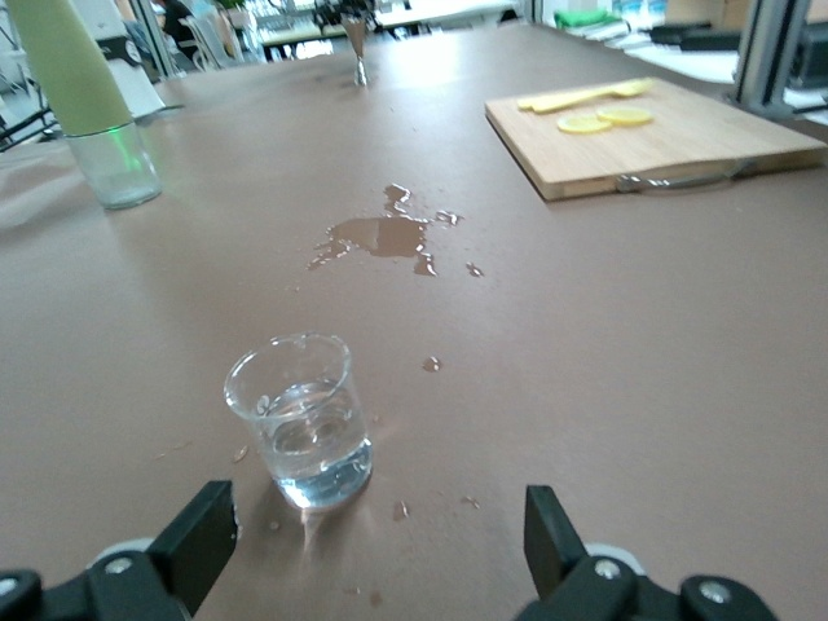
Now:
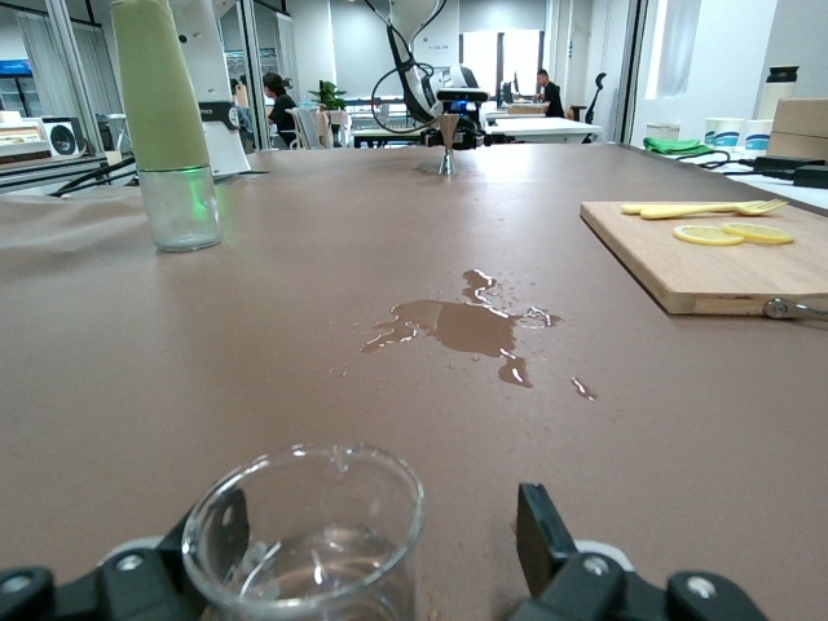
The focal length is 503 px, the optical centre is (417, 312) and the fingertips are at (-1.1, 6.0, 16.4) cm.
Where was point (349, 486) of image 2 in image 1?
[308, 356]
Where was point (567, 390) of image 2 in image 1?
[463, 272]
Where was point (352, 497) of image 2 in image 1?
[311, 362]
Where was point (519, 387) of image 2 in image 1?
[428, 277]
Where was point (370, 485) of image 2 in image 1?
[320, 353]
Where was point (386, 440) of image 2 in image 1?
[334, 330]
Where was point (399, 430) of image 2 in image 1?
[342, 322]
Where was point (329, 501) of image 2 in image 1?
[298, 367]
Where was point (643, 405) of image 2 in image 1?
[516, 275]
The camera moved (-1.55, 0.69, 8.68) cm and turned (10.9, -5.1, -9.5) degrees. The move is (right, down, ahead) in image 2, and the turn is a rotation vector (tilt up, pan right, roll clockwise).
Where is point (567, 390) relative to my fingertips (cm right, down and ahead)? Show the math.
In image 1: (463, 272)
Lens distortion: small
With the camera's turn undone = (463, 272) rotated by (-10.9, 5.1, 9.5) degrees = (507, 380)
Parallax in x = 507 - 567 = -60 px
Pixels from centre = 507 - 417 = 90 px
Depth = (focal length * move right - pixels from centre * move ahead) / parallax = (503 * (-1.55) - 90 * 8.68) / (-60) = (-779.65 - 781.2) / (-60) = -1560.85 / (-60) = 26.0 cm
Right of the camera = (x - centre x) * depth / focal length = (567 - 417) * 26.0 / 503 = 7.8 cm
Down from the camera = (y - centre y) * depth / focal length = (390 - 312) * 26.0 / 503 = 4.0 cm
From the fingertips = (right, down, depth) - fingertips = (7.8, 4.0, 26.0) - (-1.1, 6.0, 16.4) = (8.9, -2.0, 9.6) cm
Between the fingers? no
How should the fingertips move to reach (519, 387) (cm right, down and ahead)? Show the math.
In image 1: (428, 277)
Lens distortion: small
With the camera's turn undone = (428, 277) rotated by (-10.9, 5.1, 9.5) degrees = (471, 379)
Parallax in x = 471 - 519 = -48 px
Pixels from centre = 471 - 417 = 54 px
Depth = (focal length * move right - pixels from centre * move ahead) / parallax = (503 * (-1.55) - 54 * 8.68) / (-48) = (-779.65 - 468.72) / (-48) = -1248.37 / (-48) = 26.0 cm
Right of the camera = (x - centre x) * depth / focal length = (519 - 417) * 26.0 / 503 = 5.3 cm
Down from the camera = (y - centre y) * depth / focal length = (387 - 312) * 26.0 / 503 = 3.9 cm
From the fingertips = (right, down, depth) - fingertips = (5.3, 3.9, 26.0) - (-1.1, 6.0, 16.4) = (6.4, -2.1, 9.6) cm
Between the fingers? no
